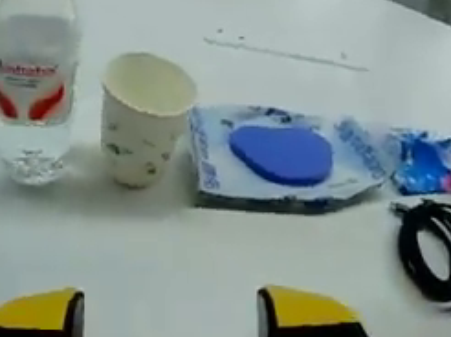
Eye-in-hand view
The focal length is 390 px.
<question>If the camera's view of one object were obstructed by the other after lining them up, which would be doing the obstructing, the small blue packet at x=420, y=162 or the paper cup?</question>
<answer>the paper cup</answer>
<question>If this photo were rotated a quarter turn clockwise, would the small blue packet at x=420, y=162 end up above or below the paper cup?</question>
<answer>below</answer>
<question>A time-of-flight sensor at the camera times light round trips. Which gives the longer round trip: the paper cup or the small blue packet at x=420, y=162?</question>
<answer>the small blue packet</answer>
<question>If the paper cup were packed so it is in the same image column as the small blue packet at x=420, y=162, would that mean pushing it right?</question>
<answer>yes</answer>
